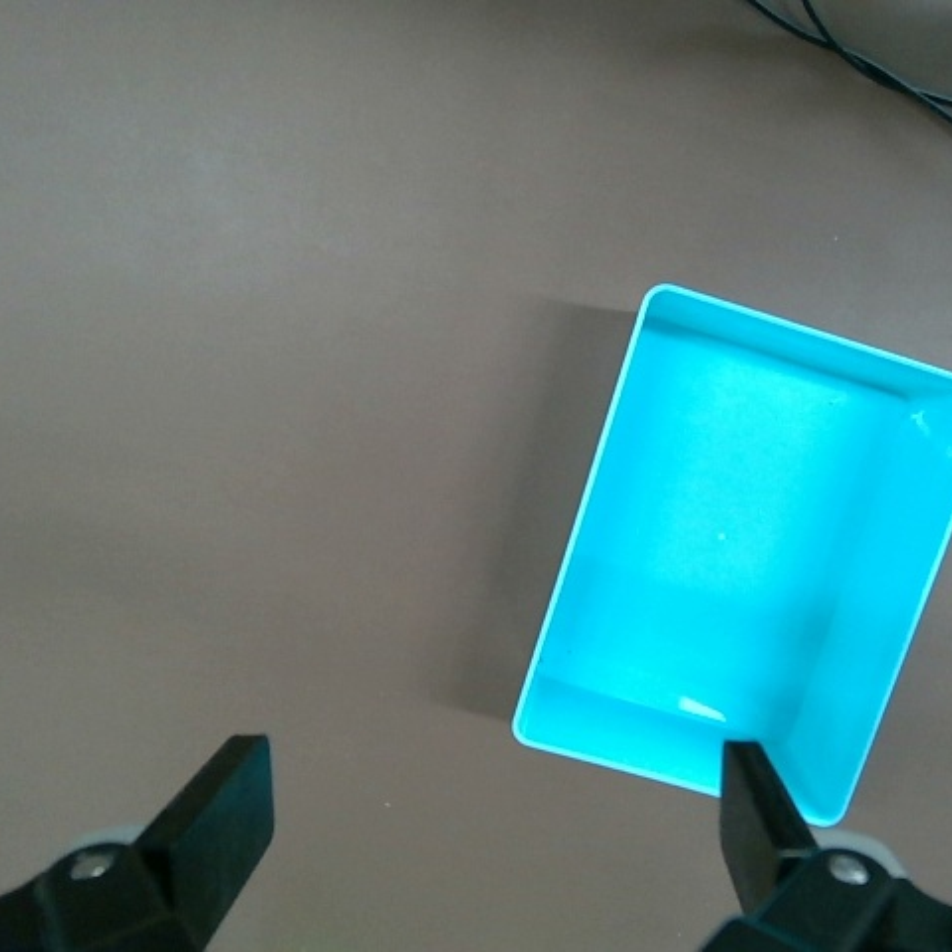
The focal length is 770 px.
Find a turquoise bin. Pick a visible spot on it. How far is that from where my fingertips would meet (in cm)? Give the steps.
Where the fingertips would meet: at (503, 758), depth ~ 16.4 cm
Turquoise bin: at (784, 467), depth ~ 59.6 cm
Forward = object depth - fingertip depth = 59.6 - 16.4 = 43.2 cm
Right of the fingertips ~ 19.0 cm
Down from the fingertips ~ -6.9 cm
Straight-line distance = sqrt(forward**2 + right**2 + down**2) = sqrt(43.2**2 + 19.0**2 + (-6.9)**2) = 47.7 cm
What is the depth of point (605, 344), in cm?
58.5
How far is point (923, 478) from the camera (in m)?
0.534
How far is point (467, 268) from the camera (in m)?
0.577
